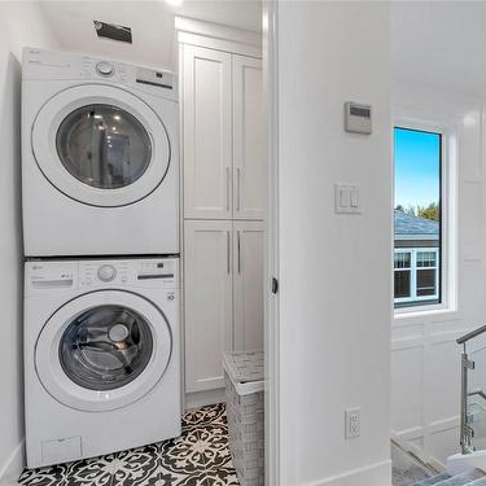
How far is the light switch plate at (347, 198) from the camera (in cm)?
137.3
